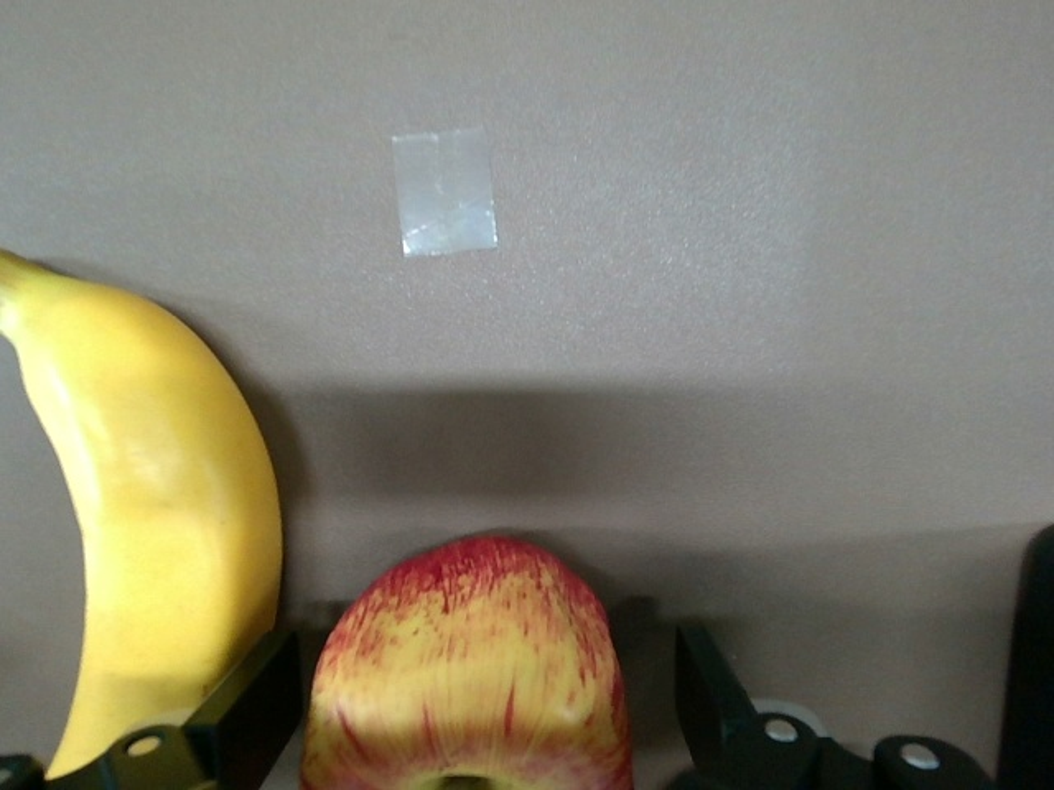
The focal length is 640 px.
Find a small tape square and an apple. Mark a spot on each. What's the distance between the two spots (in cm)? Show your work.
Small tape square: pixel (447, 193), depth ≈ 15.7 cm
Apple: pixel (471, 665), depth ≈ 11.2 cm
Gap in the image plane ≈ 9.8 cm
Depth gap = 15.7 − 11.2 = 4.5 cm
Distance = √(gap in the image plane² + depth gap²) = √(9.8² + 4.5²) = 10.8 cm
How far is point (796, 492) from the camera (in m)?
0.17
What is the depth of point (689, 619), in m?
0.17
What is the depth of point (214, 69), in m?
0.15
